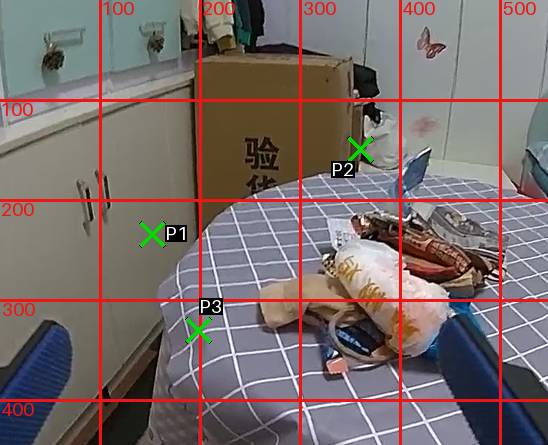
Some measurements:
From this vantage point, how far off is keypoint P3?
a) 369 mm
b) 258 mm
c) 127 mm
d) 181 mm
a)
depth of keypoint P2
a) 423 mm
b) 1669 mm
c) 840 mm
b)
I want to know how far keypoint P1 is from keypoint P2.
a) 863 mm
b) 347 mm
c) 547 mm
a)
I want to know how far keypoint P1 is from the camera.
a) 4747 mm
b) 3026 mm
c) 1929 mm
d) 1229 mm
d)
